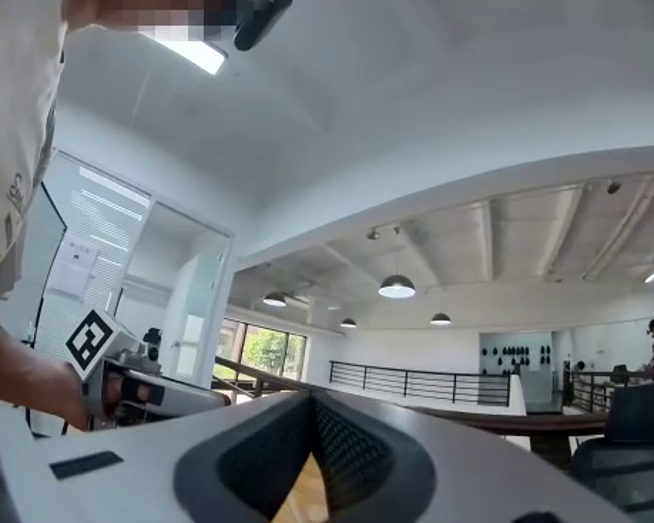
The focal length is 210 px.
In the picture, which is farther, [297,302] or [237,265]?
[297,302]

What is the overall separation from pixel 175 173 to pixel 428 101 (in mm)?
2538

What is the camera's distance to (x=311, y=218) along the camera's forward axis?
1832mm

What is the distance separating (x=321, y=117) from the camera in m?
2.327

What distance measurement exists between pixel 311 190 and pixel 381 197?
859 millimetres

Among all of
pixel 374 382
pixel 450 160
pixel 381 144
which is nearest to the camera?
pixel 450 160

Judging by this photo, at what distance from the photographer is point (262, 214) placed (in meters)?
2.598

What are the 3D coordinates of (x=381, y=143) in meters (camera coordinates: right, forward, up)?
(0.444, 1.666, 0.975)

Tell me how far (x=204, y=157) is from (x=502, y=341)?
27.918 feet

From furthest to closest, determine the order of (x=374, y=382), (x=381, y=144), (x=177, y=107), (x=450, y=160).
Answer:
(x=374, y=382) → (x=177, y=107) → (x=381, y=144) → (x=450, y=160)

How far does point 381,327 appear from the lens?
6993 mm

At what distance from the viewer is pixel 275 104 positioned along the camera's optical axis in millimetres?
2163

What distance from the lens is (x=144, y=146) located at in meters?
1.771

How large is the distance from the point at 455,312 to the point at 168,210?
7066mm

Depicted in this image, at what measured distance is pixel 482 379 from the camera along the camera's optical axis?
4894 millimetres

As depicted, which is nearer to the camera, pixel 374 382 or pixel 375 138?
pixel 375 138

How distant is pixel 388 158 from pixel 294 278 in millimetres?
5241

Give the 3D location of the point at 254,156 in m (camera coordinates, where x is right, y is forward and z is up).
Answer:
(-0.990, 2.801, 1.488)

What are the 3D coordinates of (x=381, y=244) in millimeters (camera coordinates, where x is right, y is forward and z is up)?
(1172, 4628, 380)

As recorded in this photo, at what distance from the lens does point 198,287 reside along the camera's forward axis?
2365mm

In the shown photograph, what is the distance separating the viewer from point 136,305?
3.436m

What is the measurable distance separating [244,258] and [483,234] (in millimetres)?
4335
